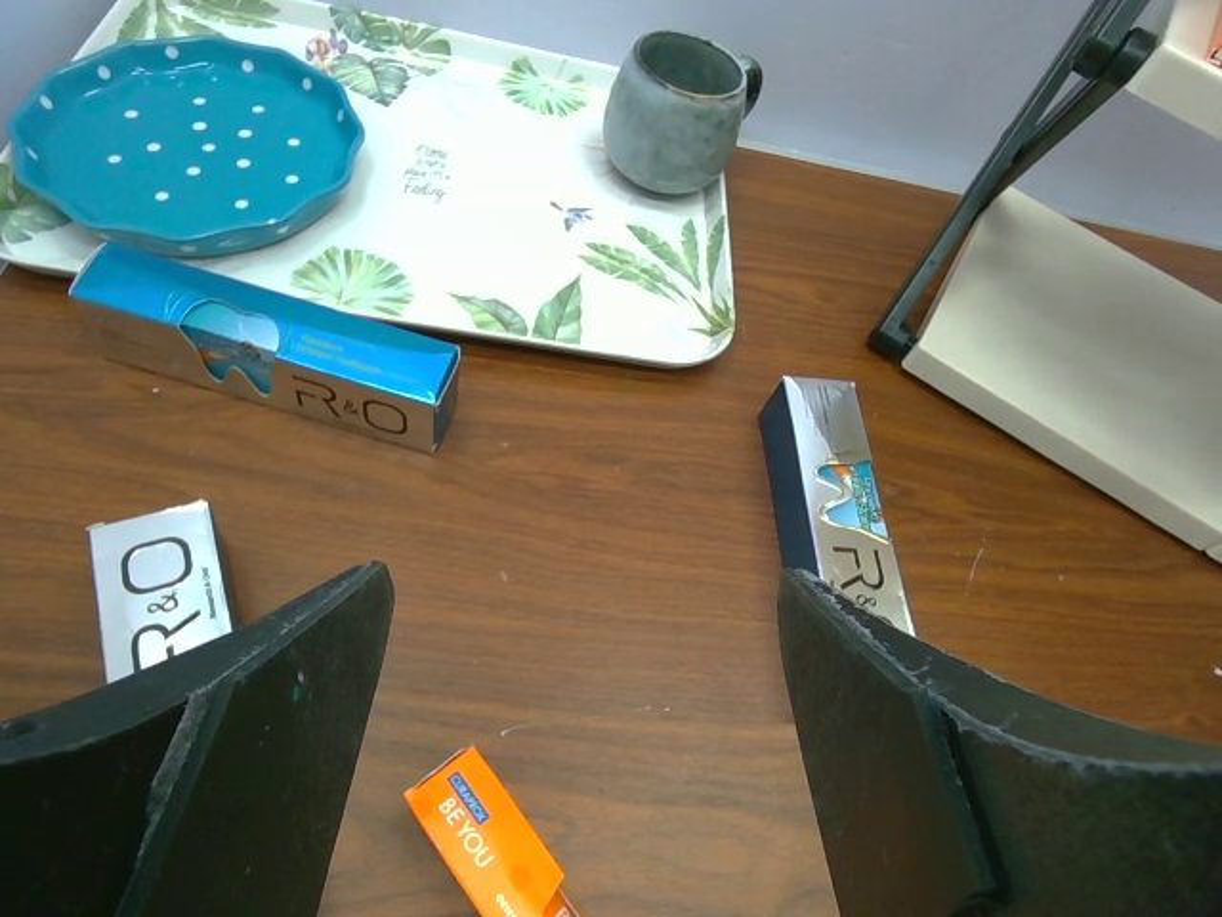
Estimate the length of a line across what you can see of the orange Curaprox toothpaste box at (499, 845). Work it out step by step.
Physical size ≈ 3.3 cm
Opposite edges: (454, 876), (530, 825)
Size in the image = √((530 − 454)² + (876 − 825)²) = 92 px
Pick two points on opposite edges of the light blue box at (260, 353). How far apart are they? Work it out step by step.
Physical size ≈ 5.9 cm
Opposite edges: (247, 398), (279, 294)
Size in the image = √((279 − 247)² + (398 − 294)²) = 109 px
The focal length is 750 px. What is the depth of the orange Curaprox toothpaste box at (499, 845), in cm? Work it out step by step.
Depth = focal length × physical size / size in the image = 750 × 3.3 / 92 = 26.9 cm
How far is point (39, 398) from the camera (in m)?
0.378
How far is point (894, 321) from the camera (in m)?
0.502
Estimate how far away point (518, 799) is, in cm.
32.9
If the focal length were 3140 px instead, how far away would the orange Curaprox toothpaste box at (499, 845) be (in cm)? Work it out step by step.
Depth = focal length × physical size / size in the image = 3140 × 3.3 / 92 = 112.6 cm
